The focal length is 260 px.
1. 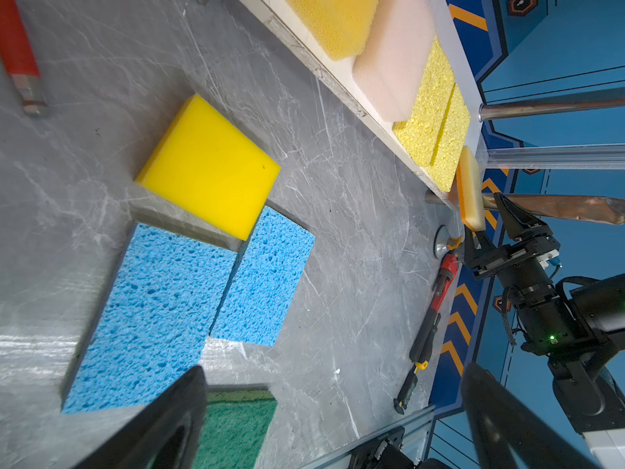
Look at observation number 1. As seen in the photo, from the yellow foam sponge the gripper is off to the right.
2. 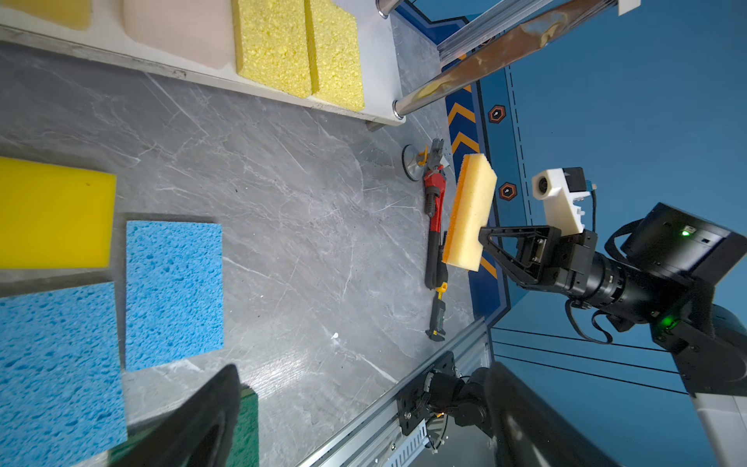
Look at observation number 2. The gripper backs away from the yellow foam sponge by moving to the right.
